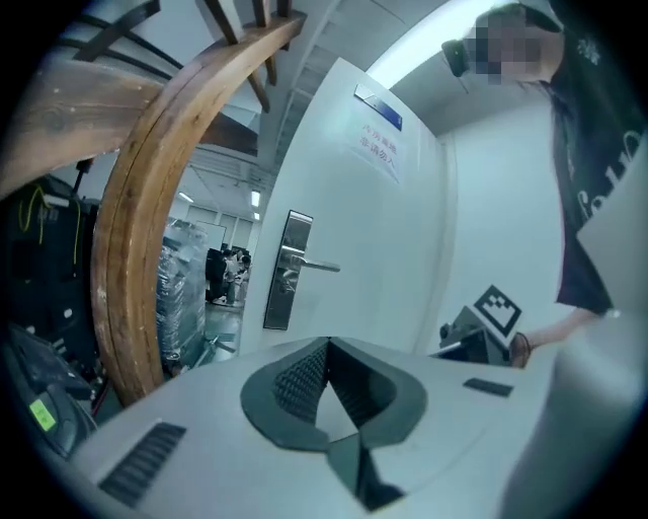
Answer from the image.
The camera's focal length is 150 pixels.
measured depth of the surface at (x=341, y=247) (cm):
48.1
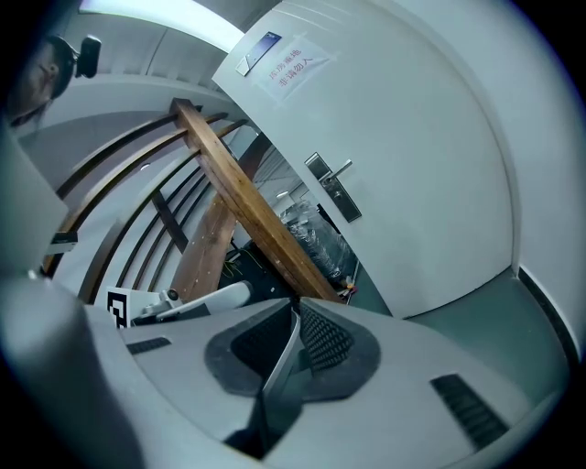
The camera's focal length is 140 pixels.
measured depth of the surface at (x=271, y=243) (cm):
78.2
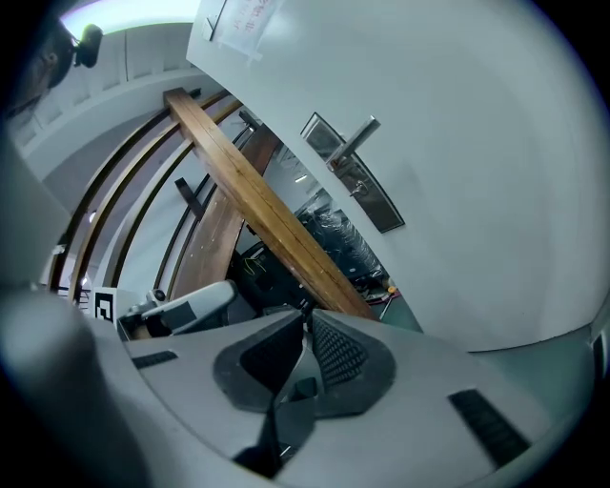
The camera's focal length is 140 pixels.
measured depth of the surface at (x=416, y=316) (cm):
45.7
